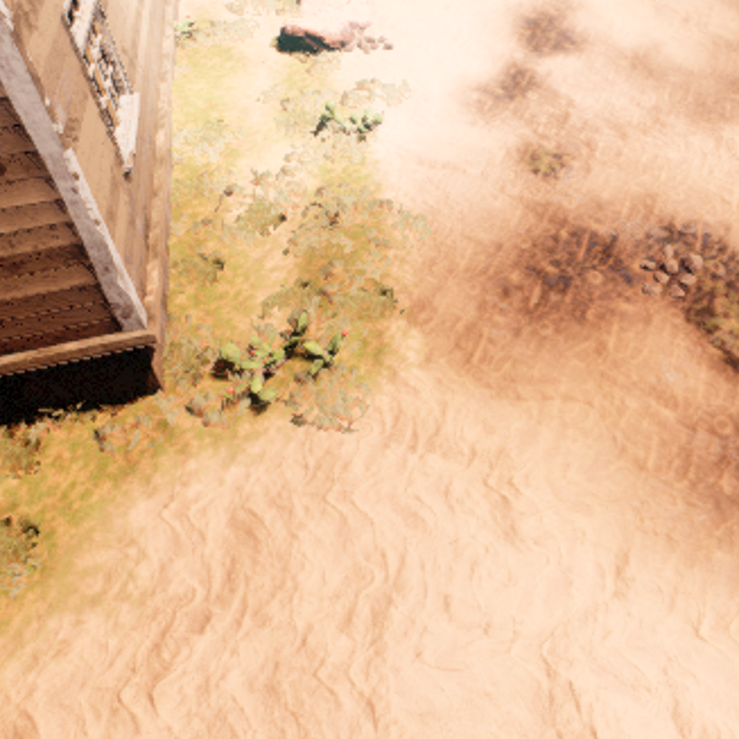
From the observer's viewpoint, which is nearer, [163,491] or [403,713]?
[403,713]

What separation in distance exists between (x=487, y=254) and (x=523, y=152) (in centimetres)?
222

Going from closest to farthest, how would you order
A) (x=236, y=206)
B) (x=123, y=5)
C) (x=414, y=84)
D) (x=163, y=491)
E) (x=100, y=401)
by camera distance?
(x=163, y=491) → (x=100, y=401) → (x=123, y=5) → (x=236, y=206) → (x=414, y=84)

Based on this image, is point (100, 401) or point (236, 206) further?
point (236, 206)

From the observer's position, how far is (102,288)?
627cm

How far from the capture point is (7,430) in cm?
747

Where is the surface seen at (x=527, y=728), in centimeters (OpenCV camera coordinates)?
(112, 240, 527)

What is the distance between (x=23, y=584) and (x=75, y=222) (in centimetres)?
293

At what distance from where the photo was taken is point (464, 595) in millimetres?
5868

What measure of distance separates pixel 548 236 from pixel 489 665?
16.1 ft

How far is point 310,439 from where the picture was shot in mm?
6985

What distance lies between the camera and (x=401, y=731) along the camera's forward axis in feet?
17.6

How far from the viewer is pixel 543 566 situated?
5.93 m

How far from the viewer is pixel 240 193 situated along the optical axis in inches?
377

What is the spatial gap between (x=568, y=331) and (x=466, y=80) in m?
5.62

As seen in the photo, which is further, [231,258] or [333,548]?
[231,258]

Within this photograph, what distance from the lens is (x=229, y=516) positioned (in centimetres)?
662

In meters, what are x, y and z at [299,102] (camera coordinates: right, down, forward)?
(-1.07, -4.21, 11.00)

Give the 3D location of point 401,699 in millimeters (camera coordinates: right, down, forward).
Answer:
(267, 2266, 5506)

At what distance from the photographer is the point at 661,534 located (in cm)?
595

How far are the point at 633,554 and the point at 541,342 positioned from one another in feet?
7.73

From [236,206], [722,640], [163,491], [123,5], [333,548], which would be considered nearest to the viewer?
[722,640]

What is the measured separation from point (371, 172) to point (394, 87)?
7.76ft
